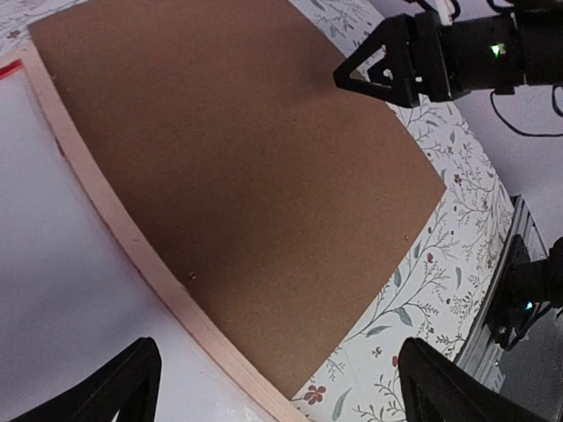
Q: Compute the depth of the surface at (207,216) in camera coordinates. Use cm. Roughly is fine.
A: 21 cm.
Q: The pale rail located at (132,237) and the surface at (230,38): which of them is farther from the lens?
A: The surface at (230,38), by depth.
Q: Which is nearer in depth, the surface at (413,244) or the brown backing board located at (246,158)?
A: The brown backing board located at (246,158), by the look of it.
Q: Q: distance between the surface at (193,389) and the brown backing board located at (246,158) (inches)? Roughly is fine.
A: 7 in or so.
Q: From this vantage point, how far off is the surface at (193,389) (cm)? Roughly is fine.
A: It's about 17 cm away.
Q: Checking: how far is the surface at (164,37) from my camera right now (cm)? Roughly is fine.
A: 24 cm or so.
